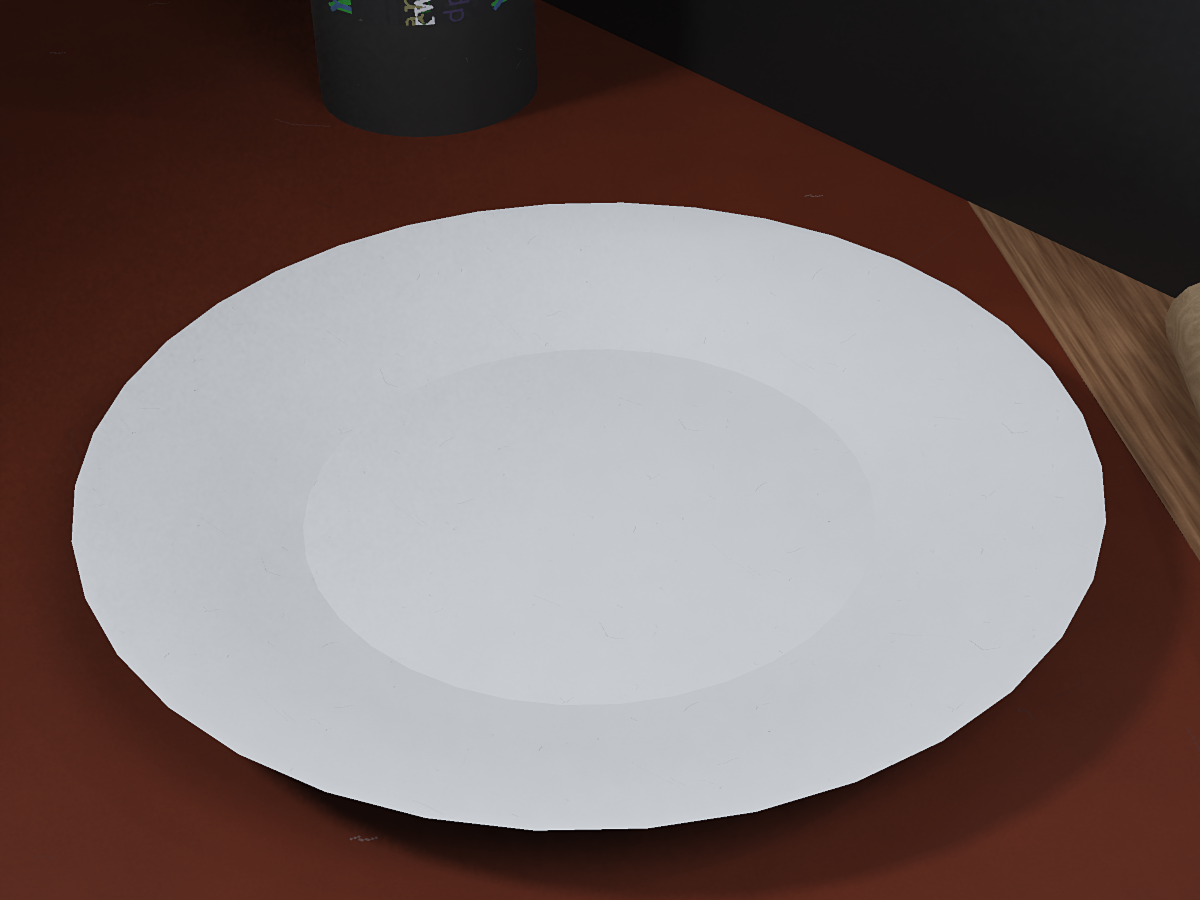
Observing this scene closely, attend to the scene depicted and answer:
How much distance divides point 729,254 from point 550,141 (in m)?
0.12

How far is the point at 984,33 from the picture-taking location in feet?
1.85

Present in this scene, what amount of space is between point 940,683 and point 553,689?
3.29 inches

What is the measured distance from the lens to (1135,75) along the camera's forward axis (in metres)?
0.53

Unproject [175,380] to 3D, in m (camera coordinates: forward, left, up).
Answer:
(0.490, 0.109, 0.018)

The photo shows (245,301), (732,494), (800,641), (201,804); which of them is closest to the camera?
(201,804)

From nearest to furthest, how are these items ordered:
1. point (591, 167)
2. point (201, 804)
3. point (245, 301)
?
1. point (201, 804)
2. point (245, 301)
3. point (591, 167)

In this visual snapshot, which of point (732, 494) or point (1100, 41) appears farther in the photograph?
point (1100, 41)

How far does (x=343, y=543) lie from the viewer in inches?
18.05

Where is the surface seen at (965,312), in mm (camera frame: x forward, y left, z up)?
(506, -97, 37)

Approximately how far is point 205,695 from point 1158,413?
0.26m

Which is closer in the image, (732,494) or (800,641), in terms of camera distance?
(800,641)

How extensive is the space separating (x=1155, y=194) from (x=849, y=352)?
106mm

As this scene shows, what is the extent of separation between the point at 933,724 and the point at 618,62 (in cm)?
36.3

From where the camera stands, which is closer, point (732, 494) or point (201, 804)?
point (201, 804)

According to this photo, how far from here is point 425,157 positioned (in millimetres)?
627

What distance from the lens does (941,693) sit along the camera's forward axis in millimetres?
393

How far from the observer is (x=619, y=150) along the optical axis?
0.63m

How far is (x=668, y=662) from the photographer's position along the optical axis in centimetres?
42.3

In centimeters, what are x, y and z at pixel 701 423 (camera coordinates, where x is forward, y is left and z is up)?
(49.6, -2.6, 0.7)

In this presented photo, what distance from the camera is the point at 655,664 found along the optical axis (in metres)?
0.42

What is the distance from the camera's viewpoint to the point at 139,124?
649 millimetres
